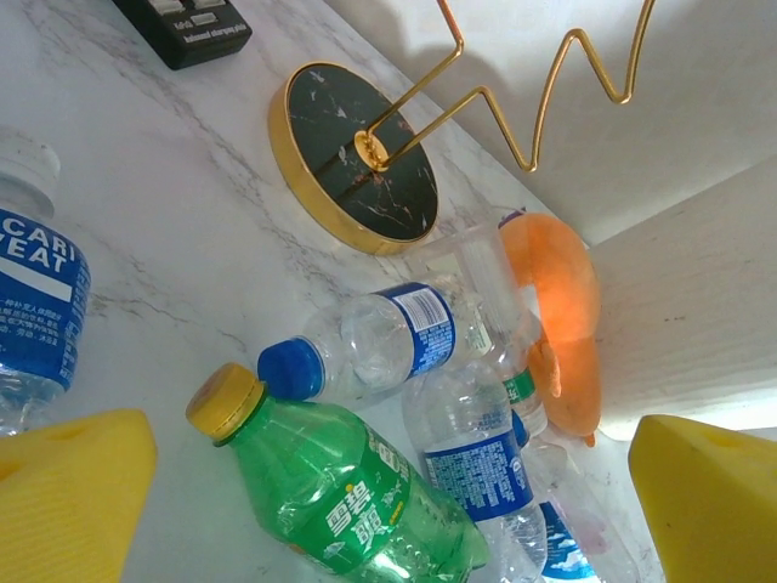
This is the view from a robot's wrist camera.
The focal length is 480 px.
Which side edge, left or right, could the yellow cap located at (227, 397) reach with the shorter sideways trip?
left

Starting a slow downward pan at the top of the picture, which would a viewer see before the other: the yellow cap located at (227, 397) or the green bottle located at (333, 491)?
the yellow cap

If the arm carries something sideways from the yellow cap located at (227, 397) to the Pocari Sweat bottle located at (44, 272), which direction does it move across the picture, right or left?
left

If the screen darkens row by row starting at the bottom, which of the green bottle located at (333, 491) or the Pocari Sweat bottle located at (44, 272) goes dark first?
the green bottle

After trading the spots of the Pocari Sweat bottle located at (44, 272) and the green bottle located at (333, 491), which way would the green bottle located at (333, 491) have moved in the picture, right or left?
left

